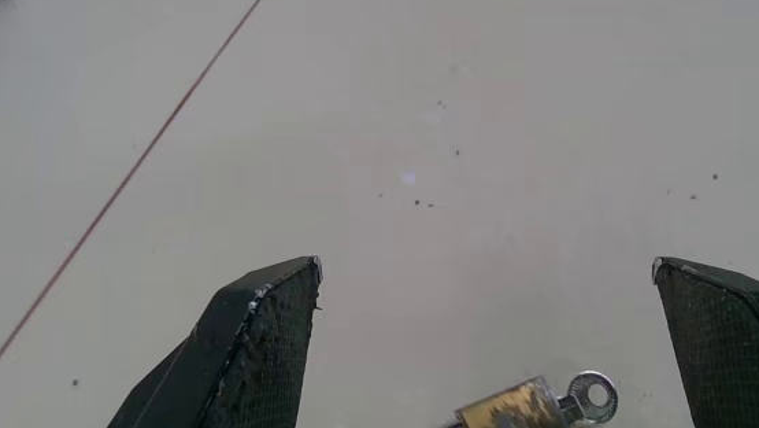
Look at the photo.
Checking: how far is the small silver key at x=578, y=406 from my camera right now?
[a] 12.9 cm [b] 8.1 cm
a
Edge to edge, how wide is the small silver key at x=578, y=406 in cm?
1.3 cm
